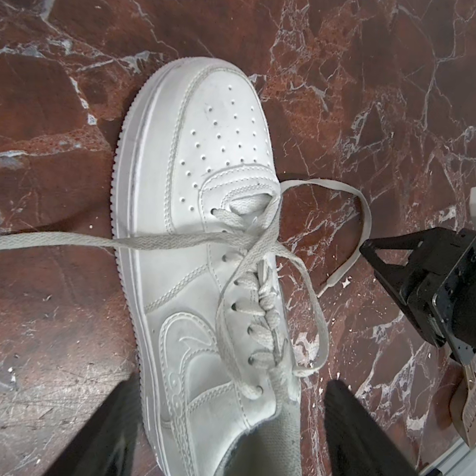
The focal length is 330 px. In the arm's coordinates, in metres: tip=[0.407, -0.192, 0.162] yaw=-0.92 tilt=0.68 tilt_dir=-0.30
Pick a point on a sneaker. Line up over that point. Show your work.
Sneaker: pixel (198, 189)
Going straight down, the gripper lands at: (99, 275)
Offset right in the image ≈ 0.041 m
Offset up in the image ≈ 0.053 m
Image right, in the arm's axes = (cos(yaw), sin(yaw)) = (cos(-0.92), sin(-0.92)) = (0.606, -0.796)
Image up, in the arm's axes = (-sin(yaw), cos(yaw)) = (0.796, 0.606)
Move = offset right × image right + offset up × image up = 0.041 × (0.606, -0.796) + 0.053 × (0.796, 0.606) = (0.067, -0.001) m
Goal = tip + move = (0.407, -0.192) + (0.067, -0.001) = (0.474, -0.193) m
Distance to move = √(0.067² + (-0.001)²) = 0.067 m
Lined up before the move (within 0.02 m)? 0.067 ≥ 0.02, so no
